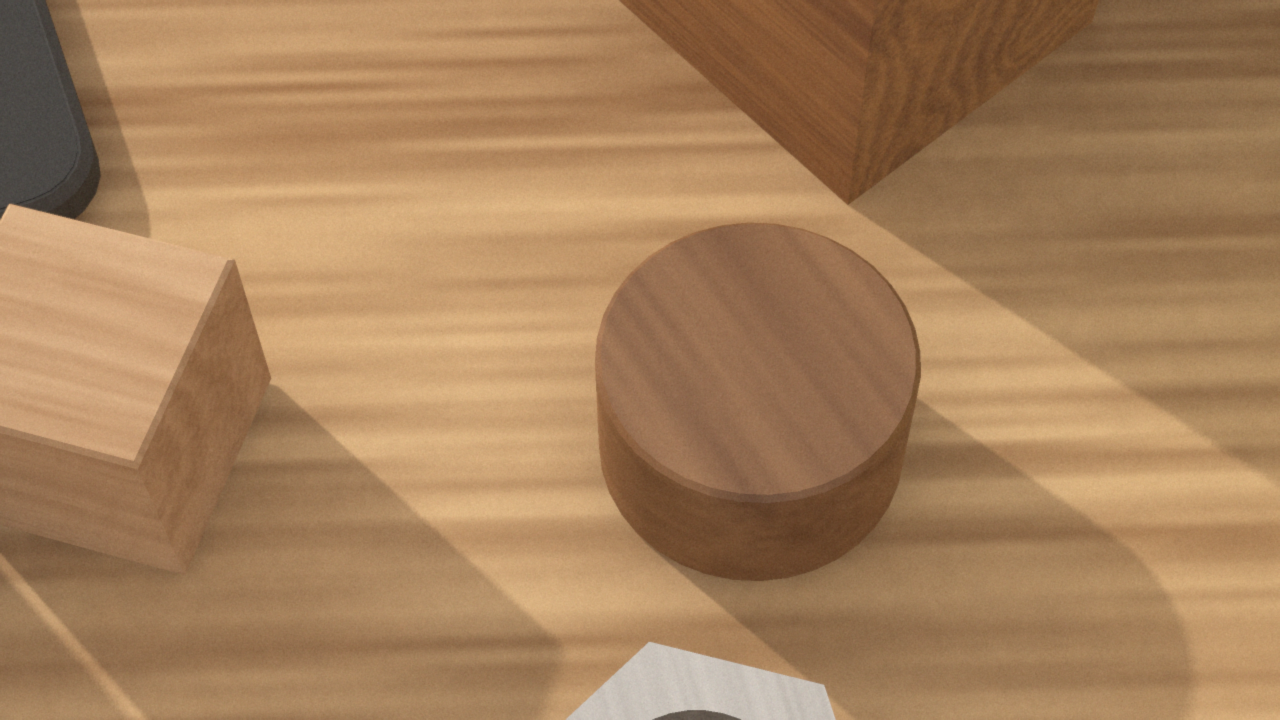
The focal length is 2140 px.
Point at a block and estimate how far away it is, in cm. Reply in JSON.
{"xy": [119, 386], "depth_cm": 27.1}
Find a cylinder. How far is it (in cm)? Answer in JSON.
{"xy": [755, 399], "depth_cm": 27.8}
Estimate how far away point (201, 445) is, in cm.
28.6
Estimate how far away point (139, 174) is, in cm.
32.7
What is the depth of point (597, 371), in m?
0.281
